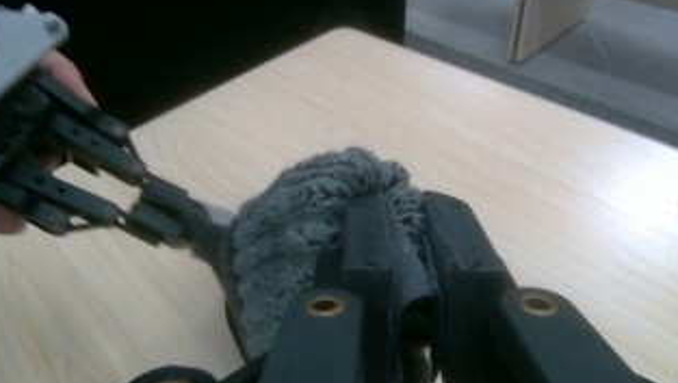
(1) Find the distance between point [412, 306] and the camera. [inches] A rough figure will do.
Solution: about 3 in
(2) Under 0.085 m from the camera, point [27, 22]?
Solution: no
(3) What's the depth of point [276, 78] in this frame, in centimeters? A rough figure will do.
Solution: about 63 cm
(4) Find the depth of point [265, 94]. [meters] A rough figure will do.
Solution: about 0.61 m
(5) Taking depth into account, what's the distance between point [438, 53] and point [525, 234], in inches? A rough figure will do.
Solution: about 67 in
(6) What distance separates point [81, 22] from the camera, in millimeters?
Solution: about 824 mm
